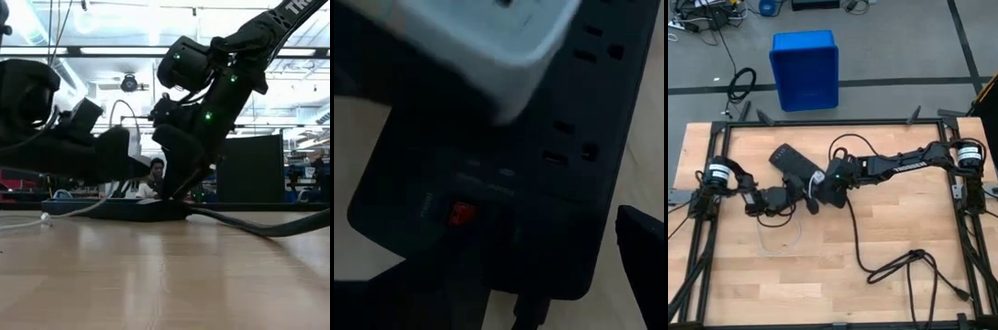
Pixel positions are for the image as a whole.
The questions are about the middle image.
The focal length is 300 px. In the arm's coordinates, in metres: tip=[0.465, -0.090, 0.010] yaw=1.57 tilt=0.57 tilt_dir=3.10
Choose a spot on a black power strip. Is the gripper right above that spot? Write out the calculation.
Black power strip: pixel (533, 184)
Where the gripper would land: (555, 216)
Offset right in the image ≈ -0.008 m
Offset up in the image ≈ 0.011 m
Image right, in the arm's axes = (cos(yaw), sin(yaw)) = (cos(1.57), sin(1.57)) = (0.001, 1.000)
Image up, in the arm's axes = (-sin(yaw), cos(yaw)) = (-1.000, 0.001)
Move = offset right * image right + offset up * image up = -0.008 * (0.001, 1.000) + 0.011 * (-1.000, 0.001) = (-0.011, -0.008) m
New position = tip + move = (0.465, -0.090) + (-0.011, -0.008) = (0.454, -0.098) m
Length of the move = sqrt((-0.011)^2 + (-0.008)^2) = 0.014 m
Lined up (within 0.02 m)? 0.014 < 0.02, so yes
